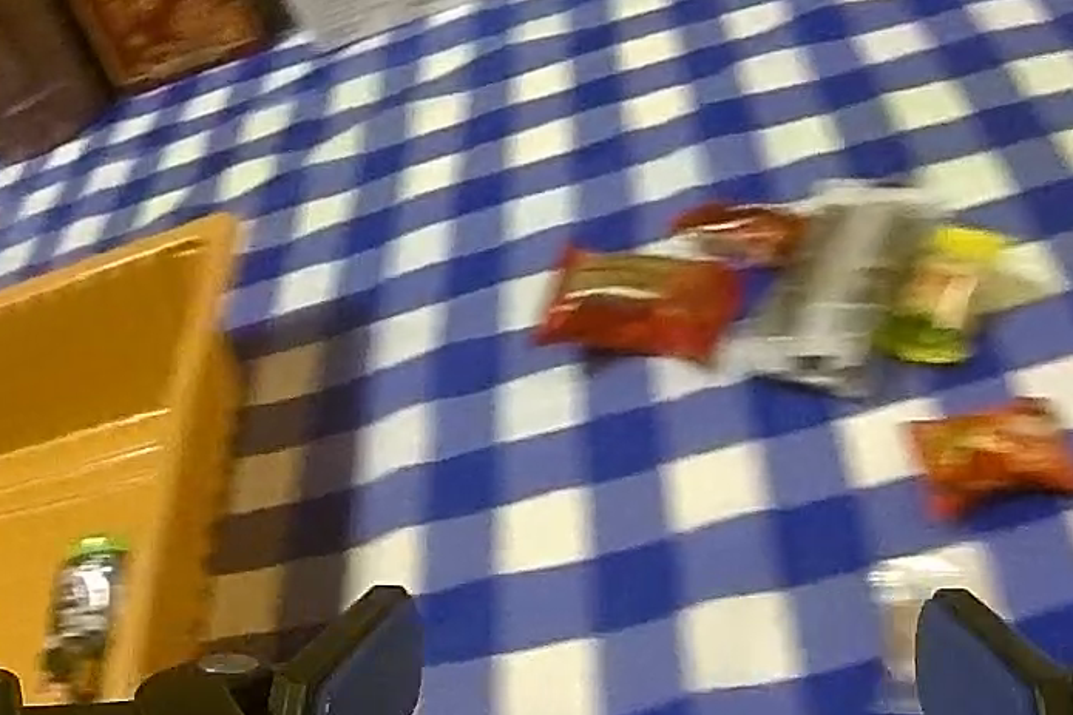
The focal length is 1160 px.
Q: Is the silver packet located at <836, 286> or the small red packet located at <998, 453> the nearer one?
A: Going with the small red packet.
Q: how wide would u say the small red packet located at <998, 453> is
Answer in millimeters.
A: That'd be about 26 mm.
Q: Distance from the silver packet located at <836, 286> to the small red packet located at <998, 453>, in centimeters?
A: They're about 8.3 cm apart.
